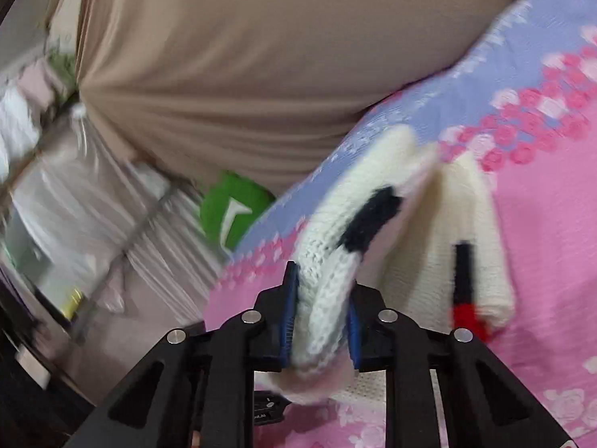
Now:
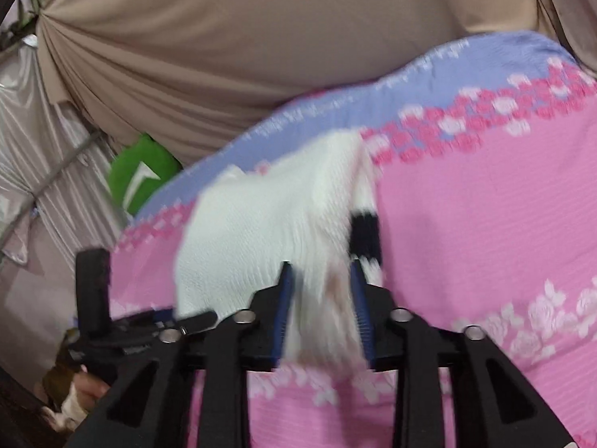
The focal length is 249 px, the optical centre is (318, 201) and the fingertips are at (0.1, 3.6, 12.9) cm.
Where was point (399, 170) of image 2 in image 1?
[514, 175]
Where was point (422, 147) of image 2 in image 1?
[531, 142]
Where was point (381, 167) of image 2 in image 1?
[494, 173]
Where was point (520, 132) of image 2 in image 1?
out of view
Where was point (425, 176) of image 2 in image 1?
[545, 178]
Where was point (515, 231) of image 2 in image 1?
out of view
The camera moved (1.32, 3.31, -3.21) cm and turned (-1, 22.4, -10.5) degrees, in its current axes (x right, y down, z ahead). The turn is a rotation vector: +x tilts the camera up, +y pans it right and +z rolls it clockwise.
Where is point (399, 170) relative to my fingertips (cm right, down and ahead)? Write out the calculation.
Same point in image 1: (514, 175)
Lens distortion: too large to triangulate
Estimated depth ≈ 27.5 cm
Right of the camera ≈ 9.3 cm
Down from the camera ≈ -3.5 cm
Offset = (right, down, depth) − fingertips = (9.3, -3.5, 27.5) − (0.1, 3.6, 12.9) = (9.2, -7.1, 14.6) cm
Would the fingertips close on that exact spot? no
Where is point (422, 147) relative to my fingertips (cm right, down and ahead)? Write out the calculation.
Same point in image 1: (531, 142)
Lens distortion: significant, but it mostly cancels in the depth
Without the rotation = (531, 142) rotated by (1, -22.4, 10.5) degrees = (406, 174)
Disparity in y = 174 − 147 = 27 px
Pixels from centre = 174 − 201 = -27 px
Depth = (focal length × move down − pixels from centre × move ahead) / disparity = (249 × 3.31 − (-27) × (-3.21)) / 27 = (824.19 − 86.67) / 27 = 737.52 / 27 = 27.3 cm
Right of the camera ≈ 12.3 cm
Down from the camera ≈ -6.3 cm
Offset = (right, down, depth) − fingertips = (12.3, -6.3, 27.3) − (0.1, 3.6, 12.9) = (12.2, -9.9, 14.4) cm
Would the fingertips close on that exact spot? no
